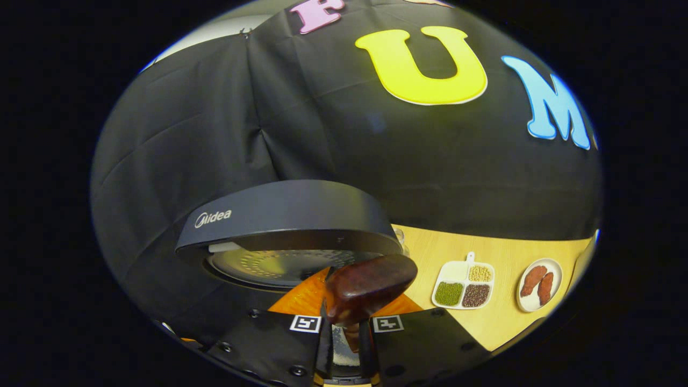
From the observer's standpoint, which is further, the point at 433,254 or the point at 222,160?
the point at 222,160

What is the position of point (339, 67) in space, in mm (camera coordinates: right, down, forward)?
(-20, -487, 412)

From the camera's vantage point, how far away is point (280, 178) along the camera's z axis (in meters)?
0.735

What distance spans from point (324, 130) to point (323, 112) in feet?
0.246

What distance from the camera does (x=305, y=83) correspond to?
0.487m

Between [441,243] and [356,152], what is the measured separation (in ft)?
1.391

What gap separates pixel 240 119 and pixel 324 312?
0.872 meters

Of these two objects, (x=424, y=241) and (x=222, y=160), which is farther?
(x=222, y=160)

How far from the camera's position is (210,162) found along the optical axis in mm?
719

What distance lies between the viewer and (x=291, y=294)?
89 millimetres

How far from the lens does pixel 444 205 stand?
0.474 meters

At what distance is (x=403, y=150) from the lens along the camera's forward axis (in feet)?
1.481

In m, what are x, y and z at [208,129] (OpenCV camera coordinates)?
(-0.734, -0.417, 0.632)

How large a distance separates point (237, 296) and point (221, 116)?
3.670 feet

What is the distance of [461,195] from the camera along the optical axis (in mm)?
425

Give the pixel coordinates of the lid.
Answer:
[285,220]

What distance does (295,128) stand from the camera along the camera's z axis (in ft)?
1.939

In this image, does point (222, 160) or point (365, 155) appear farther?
point (222, 160)
